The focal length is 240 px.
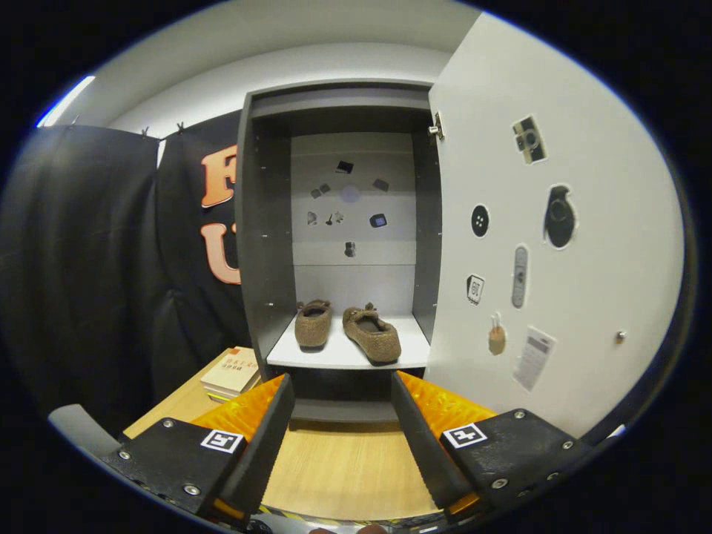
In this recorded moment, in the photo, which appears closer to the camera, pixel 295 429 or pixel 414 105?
pixel 414 105

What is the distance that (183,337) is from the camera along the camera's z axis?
0.919 meters

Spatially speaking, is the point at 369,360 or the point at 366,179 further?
the point at 366,179

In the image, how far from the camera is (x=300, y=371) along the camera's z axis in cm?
68.5

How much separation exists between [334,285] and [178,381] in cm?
103.3

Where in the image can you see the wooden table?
(338, 467)

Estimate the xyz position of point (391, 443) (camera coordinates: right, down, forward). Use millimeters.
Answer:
(104, 522, 467)

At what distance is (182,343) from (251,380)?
23.19 inches

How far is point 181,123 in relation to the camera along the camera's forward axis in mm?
789

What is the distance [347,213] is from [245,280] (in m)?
0.359

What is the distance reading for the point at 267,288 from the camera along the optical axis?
1.559ft

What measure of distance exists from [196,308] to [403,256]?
943mm

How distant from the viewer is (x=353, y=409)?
511mm

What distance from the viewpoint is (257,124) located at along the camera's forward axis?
1.248ft

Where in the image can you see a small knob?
(620, 337)

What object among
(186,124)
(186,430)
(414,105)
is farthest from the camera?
(186,124)

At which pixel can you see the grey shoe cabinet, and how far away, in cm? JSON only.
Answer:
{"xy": [263, 245], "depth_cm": 46.0}

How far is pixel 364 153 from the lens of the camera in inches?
23.95

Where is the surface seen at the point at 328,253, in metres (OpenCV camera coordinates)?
(-0.073, -0.043, 0.661)

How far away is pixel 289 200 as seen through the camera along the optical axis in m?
0.616
